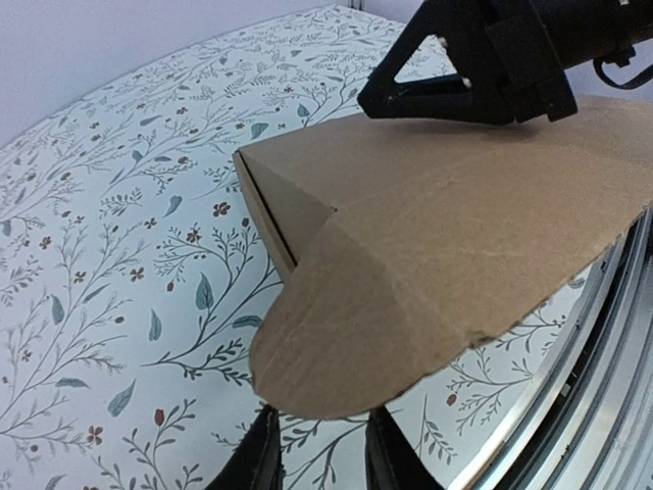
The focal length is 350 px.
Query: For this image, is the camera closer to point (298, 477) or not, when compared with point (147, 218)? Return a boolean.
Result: True
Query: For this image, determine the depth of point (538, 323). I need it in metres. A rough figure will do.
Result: 0.23 m
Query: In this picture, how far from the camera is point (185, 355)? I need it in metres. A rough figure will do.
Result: 0.22 m
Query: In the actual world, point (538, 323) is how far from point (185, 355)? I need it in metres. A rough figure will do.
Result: 0.26 m
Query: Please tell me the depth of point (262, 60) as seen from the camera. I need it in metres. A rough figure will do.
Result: 0.49 m
